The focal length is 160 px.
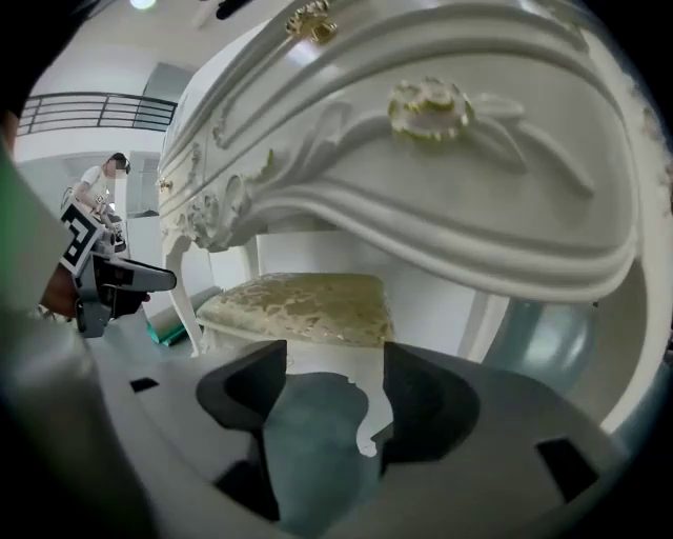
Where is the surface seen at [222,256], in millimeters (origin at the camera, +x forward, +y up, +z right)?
(942, 76, -767)

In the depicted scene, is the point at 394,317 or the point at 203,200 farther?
the point at 394,317

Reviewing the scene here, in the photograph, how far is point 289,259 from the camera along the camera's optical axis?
2.056 ft

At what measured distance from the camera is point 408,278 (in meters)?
0.415

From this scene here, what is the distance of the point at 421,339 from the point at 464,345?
14.0 centimetres

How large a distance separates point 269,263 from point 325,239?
0.340 m

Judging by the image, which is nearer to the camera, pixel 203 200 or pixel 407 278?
pixel 203 200

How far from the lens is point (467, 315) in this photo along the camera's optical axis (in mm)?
362

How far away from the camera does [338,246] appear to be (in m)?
0.496

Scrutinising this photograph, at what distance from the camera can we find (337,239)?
48.8 centimetres

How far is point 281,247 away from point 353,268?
12.68 inches

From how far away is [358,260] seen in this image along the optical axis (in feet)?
1.567

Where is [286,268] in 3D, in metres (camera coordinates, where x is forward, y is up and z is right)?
(0.653, -0.006, -0.208)

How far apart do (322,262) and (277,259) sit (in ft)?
0.784

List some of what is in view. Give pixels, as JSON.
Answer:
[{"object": "seat", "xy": [301, 306]}]

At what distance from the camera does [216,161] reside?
0.133m

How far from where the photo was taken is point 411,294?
425 millimetres
